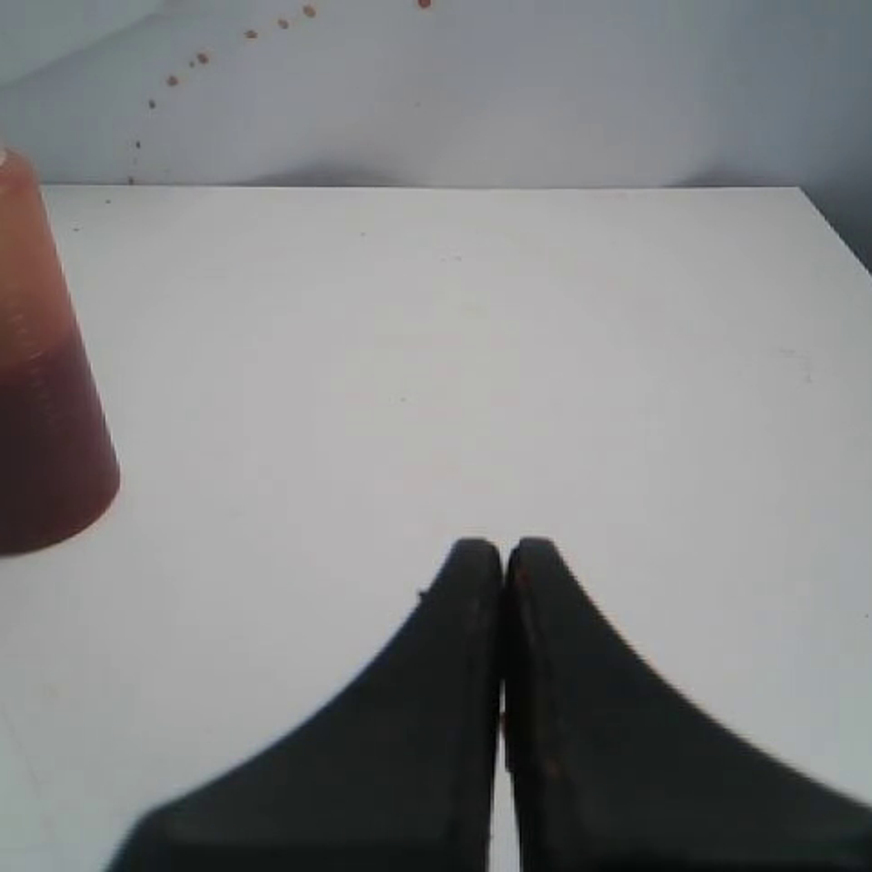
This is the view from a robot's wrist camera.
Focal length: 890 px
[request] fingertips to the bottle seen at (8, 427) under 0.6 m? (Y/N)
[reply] Y
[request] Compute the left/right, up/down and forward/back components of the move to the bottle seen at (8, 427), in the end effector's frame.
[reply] left by 0.182 m, down by 0.056 m, forward by 0.219 m
